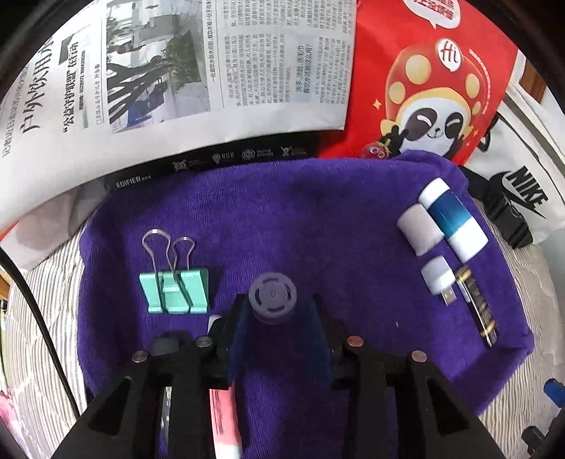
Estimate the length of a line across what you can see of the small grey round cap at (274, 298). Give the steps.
True size ≈ 2.8 cm
Endpoints: (262, 274), (285, 320)
Size in the image = √((285 - 262)² + (320 - 274)²) = 51 px
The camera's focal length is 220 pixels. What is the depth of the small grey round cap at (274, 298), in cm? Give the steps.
Depth = focal length · true size / size in the image = 220 · 2.8 / 51 = 12.1 cm
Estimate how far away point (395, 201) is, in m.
0.17
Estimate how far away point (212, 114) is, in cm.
10.7
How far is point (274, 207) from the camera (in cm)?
15.7
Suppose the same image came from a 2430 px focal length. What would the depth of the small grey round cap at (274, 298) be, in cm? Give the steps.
Depth = focal length · true size / size in the image = 2430 · 2.8 / 51 = 133.4 cm
